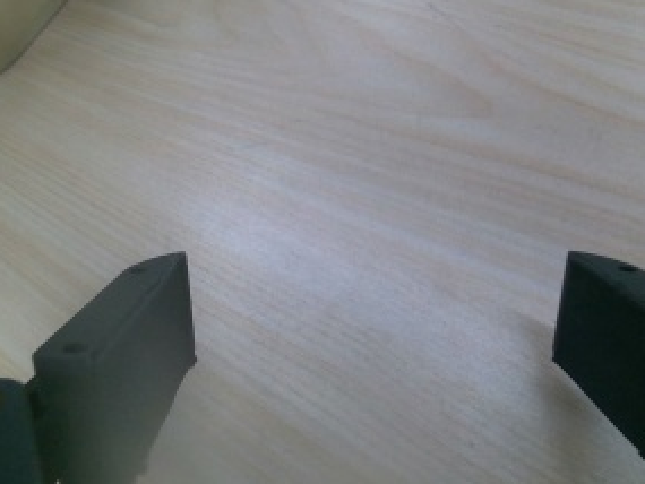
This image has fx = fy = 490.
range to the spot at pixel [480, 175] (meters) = 0.137
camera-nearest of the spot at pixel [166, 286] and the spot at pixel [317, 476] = spot at pixel [166, 286]
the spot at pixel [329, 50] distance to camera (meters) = 0.170
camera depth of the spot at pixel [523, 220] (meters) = 0.129
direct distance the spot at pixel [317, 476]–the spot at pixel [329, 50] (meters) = 0.133
